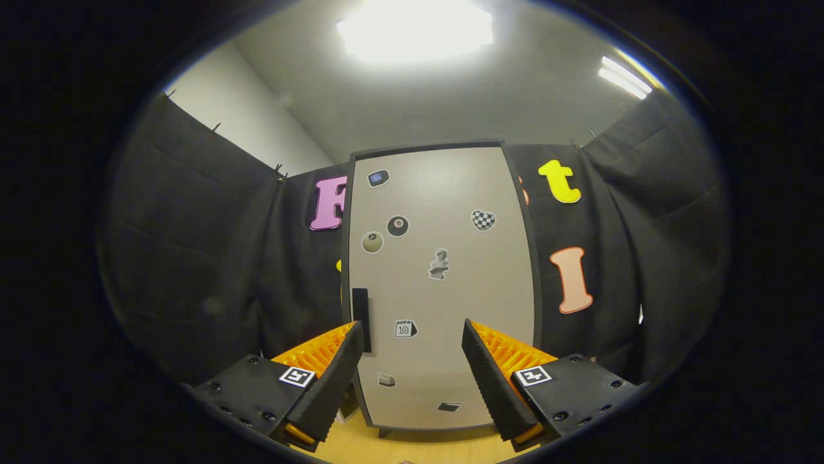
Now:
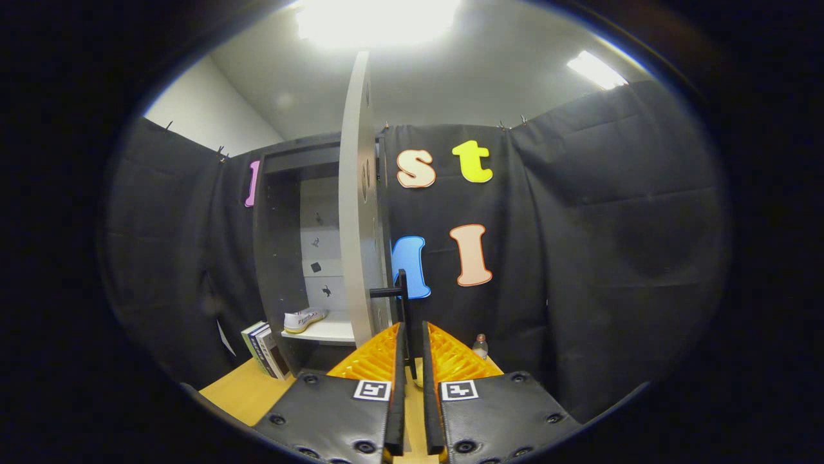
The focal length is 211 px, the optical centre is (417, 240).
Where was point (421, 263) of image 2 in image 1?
hidden
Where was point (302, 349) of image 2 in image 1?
hidden
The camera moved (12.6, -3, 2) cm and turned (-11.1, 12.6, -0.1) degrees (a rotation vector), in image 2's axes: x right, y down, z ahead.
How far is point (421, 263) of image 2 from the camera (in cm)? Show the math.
Match in image 1: hidden, so can't triangulate
Estimated depth ≈ 83.1 cm
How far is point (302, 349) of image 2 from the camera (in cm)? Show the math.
Match in image 1: hidden, so can't triangulate
Estimated depth ≈ 54.7 cm
